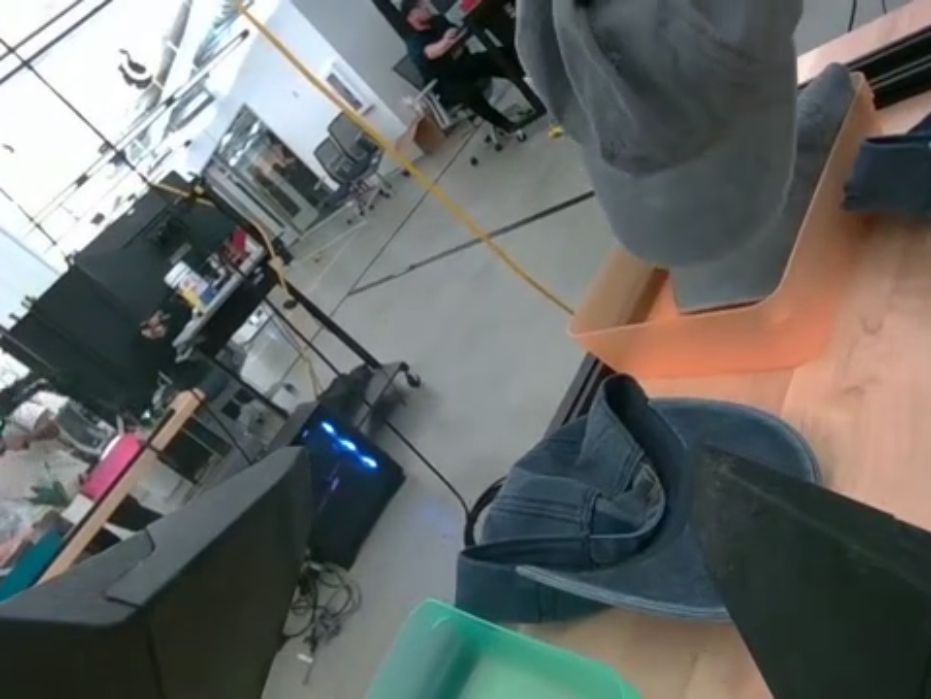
Does the grey cloth at pixel column 728, row 282 fall inside a 300 millimeters radius around the gripper's fingertips? Answer yes or no. no
Is the straight-line distance from the robot's fingertips to the hat at pixel column 664, row 74 at most 100 millimeters? Answer yes or no. no
Hey, are your fingertips off to the left of the stitched brim at pixel column 660, row 583? Answer yes or no. yes
